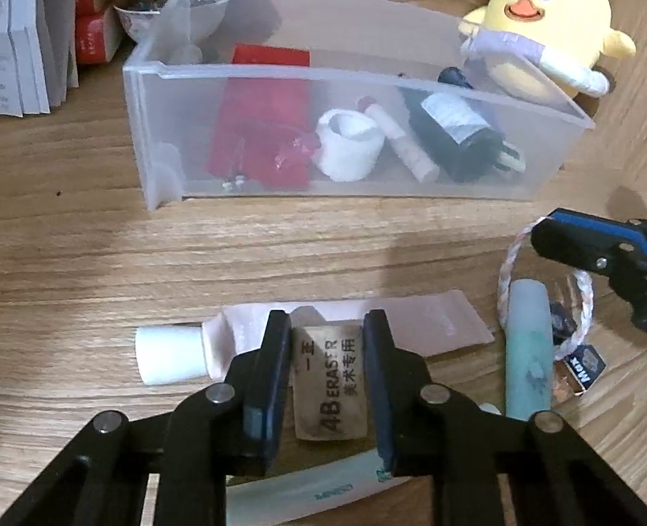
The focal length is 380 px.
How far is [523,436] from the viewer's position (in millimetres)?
70

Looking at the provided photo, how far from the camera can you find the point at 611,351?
170mm

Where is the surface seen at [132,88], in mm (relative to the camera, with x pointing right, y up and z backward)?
(-75, 66, -121)

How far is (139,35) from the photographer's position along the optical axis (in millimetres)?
243

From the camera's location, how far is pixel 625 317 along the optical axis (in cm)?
18.7

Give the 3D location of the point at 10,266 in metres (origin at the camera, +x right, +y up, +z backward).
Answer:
(-0.154, -0.006, -0.139)

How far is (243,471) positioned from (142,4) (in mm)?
312

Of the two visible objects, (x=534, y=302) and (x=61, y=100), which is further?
(x=61, y=100)

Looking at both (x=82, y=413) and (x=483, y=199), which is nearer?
(x=82, y=413)

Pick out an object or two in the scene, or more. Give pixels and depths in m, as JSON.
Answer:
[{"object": "tan eraser", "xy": [329, 390], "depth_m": 0.124}, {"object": "pink tube", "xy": [428, 322], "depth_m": 0.161}, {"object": "pale green tube", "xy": [305, 497], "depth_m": 0.101}, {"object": "wooden desk", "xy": [23, 248], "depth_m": 0.146}]

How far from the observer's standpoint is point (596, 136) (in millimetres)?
351

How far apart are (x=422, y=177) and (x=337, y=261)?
71 mm

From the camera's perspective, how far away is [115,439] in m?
0.07

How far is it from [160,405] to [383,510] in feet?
0.29

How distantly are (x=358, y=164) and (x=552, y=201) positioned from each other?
16.7 cm

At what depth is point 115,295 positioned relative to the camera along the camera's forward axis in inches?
5.74

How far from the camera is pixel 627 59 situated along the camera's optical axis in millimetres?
277

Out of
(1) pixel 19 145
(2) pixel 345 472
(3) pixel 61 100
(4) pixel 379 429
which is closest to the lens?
(4) pixel 379 429
